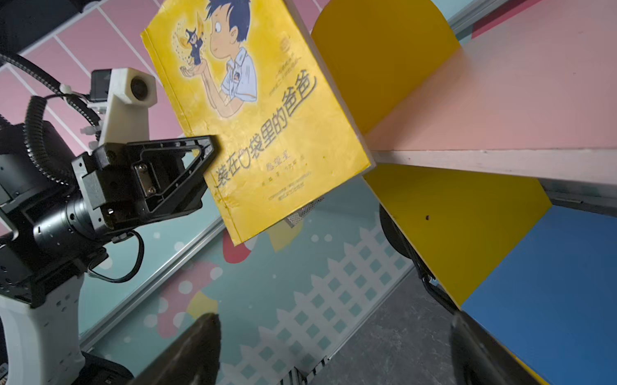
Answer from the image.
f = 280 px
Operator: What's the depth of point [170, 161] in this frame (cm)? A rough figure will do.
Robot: I'd estimate 27 centimetres.
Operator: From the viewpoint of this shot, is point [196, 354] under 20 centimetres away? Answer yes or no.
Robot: Yes
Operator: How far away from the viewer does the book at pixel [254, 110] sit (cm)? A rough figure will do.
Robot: Maybe 23 centimetres.
